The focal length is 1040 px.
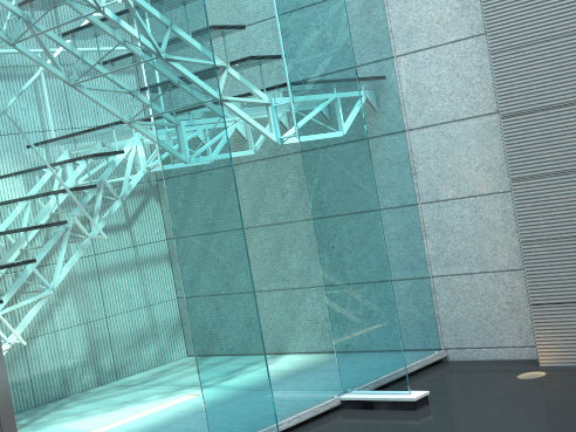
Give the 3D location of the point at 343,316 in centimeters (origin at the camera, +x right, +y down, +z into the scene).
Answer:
(26, 48, 497)

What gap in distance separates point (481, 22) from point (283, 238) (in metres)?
1.57

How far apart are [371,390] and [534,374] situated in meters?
0.81

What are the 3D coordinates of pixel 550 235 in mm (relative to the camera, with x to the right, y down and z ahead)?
(1249, 98, 5111)

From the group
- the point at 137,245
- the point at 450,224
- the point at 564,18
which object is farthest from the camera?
the point at 450,224

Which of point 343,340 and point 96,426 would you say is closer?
point 96,426

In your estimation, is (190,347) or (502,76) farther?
(502,76)

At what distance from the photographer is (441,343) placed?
18.9 feet

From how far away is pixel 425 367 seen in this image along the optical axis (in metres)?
5.64

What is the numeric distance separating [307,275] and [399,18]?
161 cm

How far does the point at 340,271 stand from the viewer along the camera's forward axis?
4944 mm

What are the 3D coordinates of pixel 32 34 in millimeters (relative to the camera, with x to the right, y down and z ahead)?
(-951, -676, 3809)

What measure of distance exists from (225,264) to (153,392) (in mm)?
587

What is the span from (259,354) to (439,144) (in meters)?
2.02

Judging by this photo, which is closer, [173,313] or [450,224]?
[173,313]

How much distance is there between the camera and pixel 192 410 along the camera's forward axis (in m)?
4.24

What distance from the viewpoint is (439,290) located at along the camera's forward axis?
574 cm

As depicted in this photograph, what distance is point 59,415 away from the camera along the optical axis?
3.71 m

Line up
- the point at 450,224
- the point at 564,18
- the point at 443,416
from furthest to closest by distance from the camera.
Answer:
the point at 450,224 > the point at 564,18 > the point at 443,416

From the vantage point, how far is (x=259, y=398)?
13.4 feet

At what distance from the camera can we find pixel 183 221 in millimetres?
4224

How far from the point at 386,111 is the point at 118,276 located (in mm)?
2135

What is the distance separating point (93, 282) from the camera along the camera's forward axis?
12.8ft
